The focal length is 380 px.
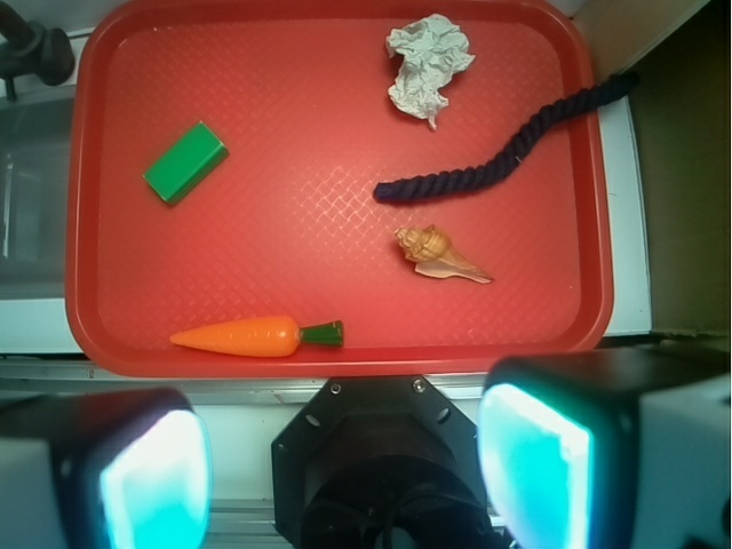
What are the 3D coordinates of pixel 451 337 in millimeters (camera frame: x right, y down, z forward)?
(77, 43, 281)

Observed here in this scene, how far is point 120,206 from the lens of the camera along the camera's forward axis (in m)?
0.282

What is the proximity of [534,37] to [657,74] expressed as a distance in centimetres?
10.0

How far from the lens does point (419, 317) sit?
0.281 metres

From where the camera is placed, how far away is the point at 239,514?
27.3 centimetres

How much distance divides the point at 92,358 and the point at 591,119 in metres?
0.419

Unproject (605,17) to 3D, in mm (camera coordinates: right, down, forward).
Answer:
(197, -200, 260)

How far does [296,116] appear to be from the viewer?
288 mm

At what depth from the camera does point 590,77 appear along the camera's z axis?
11.10 inches

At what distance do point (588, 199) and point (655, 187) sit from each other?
62mm

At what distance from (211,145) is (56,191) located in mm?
137

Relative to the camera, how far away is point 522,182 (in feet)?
0.949

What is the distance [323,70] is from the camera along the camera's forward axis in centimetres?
29.0

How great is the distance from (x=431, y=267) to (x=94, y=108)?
0.291 m

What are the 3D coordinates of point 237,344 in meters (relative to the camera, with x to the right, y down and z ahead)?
(-0.077, 0.045, 0.262)

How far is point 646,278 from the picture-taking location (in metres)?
0.295

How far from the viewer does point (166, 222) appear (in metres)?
0.281

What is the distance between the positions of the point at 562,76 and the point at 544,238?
0.450 feet
